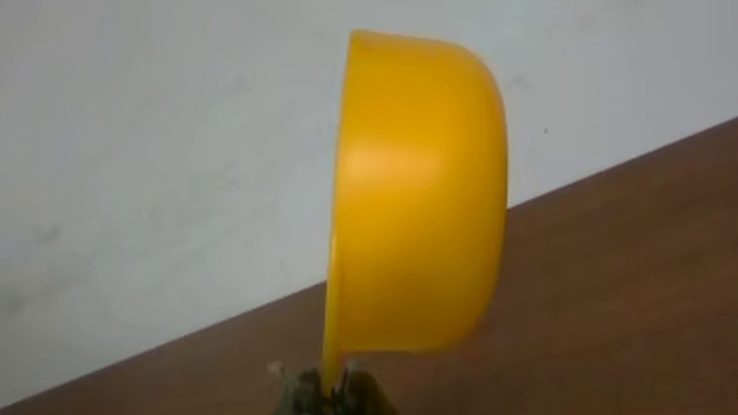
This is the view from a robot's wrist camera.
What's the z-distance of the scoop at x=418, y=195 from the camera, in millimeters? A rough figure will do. I'd say 93 millimetres.
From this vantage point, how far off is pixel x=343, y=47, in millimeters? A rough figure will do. Its depth is about 461 millimetres.
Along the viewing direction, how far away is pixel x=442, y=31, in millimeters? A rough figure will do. The camera is 445 millimetres from pixel x=442, y=31.
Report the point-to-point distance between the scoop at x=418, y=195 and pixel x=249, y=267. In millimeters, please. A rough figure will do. Roughly 534 millimetres.
